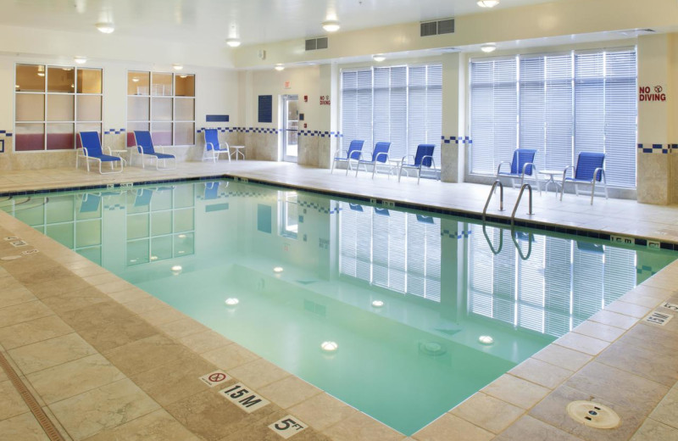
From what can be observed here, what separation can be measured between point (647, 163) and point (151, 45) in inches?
396

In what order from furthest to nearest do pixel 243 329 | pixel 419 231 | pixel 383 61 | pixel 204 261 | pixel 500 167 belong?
pixel 383 61 > pixel 500 167 > pixel 419 231 > pixel 204 261 > pixel 243 329

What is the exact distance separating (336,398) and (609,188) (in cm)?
779

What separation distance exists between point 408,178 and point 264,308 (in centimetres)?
785

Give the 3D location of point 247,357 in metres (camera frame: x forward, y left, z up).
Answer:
(3.19, 0.50, -0.75)

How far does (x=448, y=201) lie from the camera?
867 cm

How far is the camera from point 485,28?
9109 millimetres

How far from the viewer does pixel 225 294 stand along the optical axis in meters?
4.88

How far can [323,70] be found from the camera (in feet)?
43.7

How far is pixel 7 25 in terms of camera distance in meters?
10.8

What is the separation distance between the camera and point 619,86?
29.6ft

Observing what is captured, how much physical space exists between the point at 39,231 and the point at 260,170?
6.55 m

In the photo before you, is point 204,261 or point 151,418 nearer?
point 151,418

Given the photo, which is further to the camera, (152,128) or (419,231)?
(152,128)

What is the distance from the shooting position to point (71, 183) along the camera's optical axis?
32.9 ft

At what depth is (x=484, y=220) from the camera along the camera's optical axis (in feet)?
25.1

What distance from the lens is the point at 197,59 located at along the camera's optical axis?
13.7m

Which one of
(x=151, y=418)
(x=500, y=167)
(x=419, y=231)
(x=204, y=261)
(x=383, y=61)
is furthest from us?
(x=383, y=61)

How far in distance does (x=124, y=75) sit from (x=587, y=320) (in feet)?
39.9

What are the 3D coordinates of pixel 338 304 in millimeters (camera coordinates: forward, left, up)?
(4648, 3, -663)

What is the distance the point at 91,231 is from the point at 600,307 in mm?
5667

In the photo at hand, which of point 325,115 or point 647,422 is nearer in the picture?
point 647,422

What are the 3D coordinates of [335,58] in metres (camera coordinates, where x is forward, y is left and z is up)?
(11.95, 0.08, 3.30)
